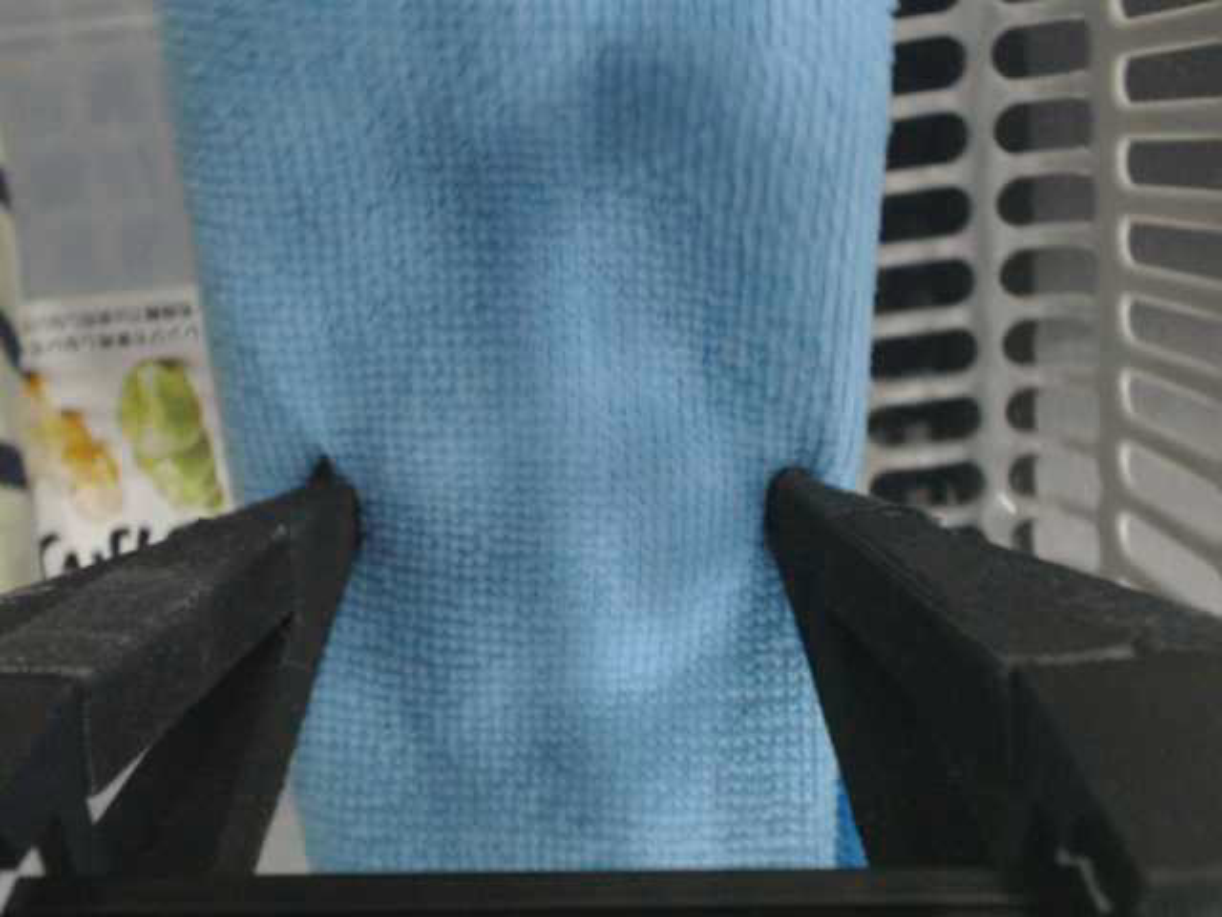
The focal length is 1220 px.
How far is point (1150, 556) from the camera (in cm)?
24.9
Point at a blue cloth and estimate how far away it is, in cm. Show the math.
Location: (537, 253)
Endpoints: (230, 434), (860, 434)
Size in the image = 860 − 230 = 630 px
Real size ≈ 8.4 cm
Distance from the camera = focal length × real size ÷ size in the image = 1220 × 8.4 ÷ 630 = 16.3 cm
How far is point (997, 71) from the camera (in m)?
0.254
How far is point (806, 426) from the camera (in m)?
0.160
